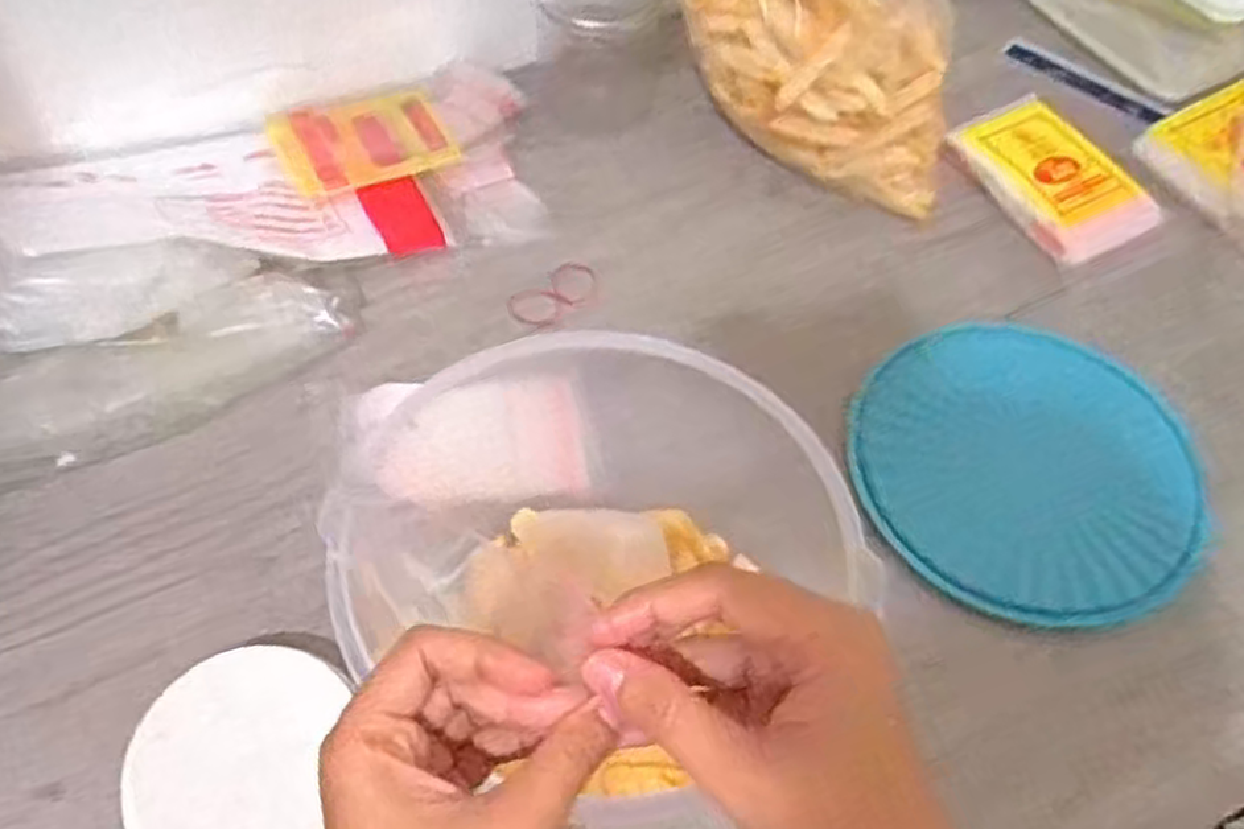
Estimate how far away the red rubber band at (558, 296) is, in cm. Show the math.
Edges: (516, 322), (595, 271)
Actual size ~ 6.6 cm
Size in pixels = sqrt((595 - 516)**2 + (322 - 271)**2) = 94 px
Focal length ~ 1030 px
Distance from the camera = focal length * actual size / size in pixels = 1030 * 6.6 / 94 = 72.3 cm
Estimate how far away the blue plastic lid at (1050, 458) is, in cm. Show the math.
Edges: (850, 476), (1204, 476)
Actual size ~ 21.4 cm
Size in pixels = 1204 - 850 = 354 px
Distance from the camera = focal length * actual size / size in pixels = 1030 * 21.4 / 354 = 62.3 cm
